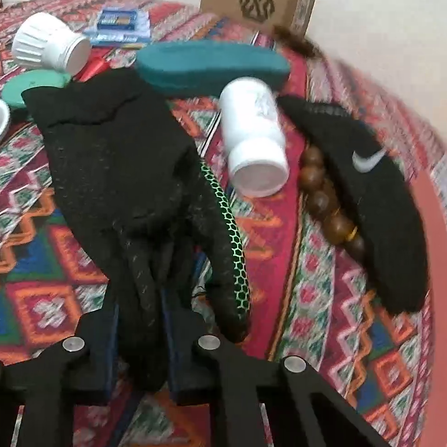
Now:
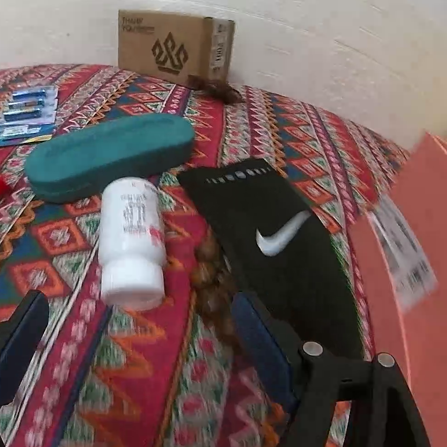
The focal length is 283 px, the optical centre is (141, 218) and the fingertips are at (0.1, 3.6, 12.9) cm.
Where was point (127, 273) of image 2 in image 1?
[260, 150]
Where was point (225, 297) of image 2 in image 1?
[330, 198]
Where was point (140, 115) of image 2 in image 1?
[237, 44]
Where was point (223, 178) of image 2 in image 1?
[316, 110]
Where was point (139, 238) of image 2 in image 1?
[270, 124]
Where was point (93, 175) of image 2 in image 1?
[207, 75]
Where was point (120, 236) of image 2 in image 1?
[250, 120]
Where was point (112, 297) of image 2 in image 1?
[241, 174]
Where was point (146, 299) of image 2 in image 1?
[271, 183]
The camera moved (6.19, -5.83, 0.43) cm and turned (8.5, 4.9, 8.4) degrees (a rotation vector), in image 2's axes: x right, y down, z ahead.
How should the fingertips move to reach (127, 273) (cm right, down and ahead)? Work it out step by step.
In image 1: (260, 150)
Lens distortion: too large to triangulate
Estimated depth ≈ 16.1 cm
Right of the camera = (x - centre x) · depth / focal length = (127 - 141) · 16.1 / 283 = -0.8 cm
Down from the camera = (y - centre y) · depth / focal length = (273 - 218) · 16.1 / 283 = 3.1 cm
From the fingertips = (right, down, depth) - fingertips = (-0.8, 3.1, 16.1) - (0.1, 3.6, 12.9) = (-0.9, -0.5, 3.2) cm
Between the fingers? no
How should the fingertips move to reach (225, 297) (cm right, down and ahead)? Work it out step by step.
In image 1: (330, 198)
Lens distortion: too large to triangulate
Estimated depth ≈ 17.3 cm
Right of the camera ≈ 5.5 cm
Down from the camera ≈ 5.1 cm
From the fingertips = (right, down, depth) - fingertips = (5.5, 5.1, 17.3) - (0.1, 3.6, 12.9) = (5.4, 1.5, 4.4) cm
Between the fingers? no
